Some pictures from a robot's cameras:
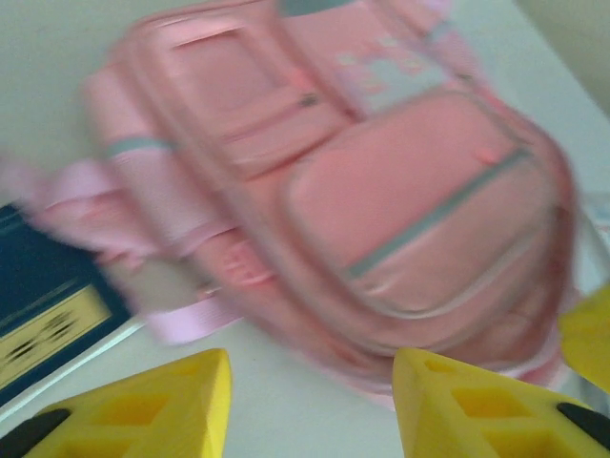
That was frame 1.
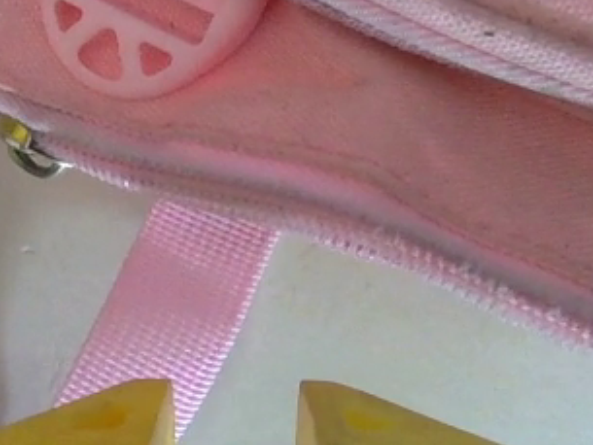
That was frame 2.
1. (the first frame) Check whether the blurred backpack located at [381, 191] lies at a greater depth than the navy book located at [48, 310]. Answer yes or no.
Yes
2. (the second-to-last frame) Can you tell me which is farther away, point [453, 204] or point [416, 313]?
Point [453, 204]
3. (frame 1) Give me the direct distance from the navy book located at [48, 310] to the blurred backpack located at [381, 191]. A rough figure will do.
25 cm
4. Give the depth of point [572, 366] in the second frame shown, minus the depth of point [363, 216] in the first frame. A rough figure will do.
-13 cm
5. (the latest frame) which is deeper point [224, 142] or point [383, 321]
Point [383, 321]
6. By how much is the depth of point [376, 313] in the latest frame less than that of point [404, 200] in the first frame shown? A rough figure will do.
14 cm
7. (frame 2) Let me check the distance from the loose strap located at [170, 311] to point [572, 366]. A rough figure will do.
7 cm
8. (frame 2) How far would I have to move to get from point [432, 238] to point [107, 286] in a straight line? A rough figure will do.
8 cm
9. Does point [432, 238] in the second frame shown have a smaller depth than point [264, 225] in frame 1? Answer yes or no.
Yes
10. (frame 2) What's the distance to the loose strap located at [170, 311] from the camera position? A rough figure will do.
15 cm
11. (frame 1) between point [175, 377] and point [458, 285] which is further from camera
Point [458, 285]
